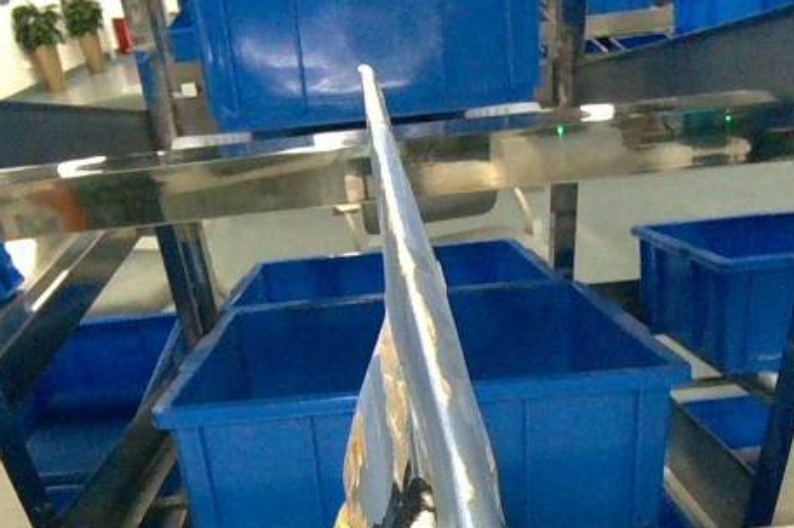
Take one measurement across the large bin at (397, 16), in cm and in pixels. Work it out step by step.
Physical size ≈ 32.7 cm
Endpoints: (198, 38), (537, 1)
Size in pixels = √((537 - 198)² + (38 - 1)²) = 341 px
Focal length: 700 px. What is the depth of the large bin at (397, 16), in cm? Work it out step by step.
Distance = focal length · physical size / size in pixels = 700 · 32.7 / 341 = 67.1 cm
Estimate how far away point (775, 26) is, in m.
0.538
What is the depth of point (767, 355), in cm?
99.8
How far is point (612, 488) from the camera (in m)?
0.653
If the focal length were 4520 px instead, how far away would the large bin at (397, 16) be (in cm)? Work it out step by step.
Distance = focal length · physical size / size in pixels = 4520 · 32.7 / 341 = 433.4 cm
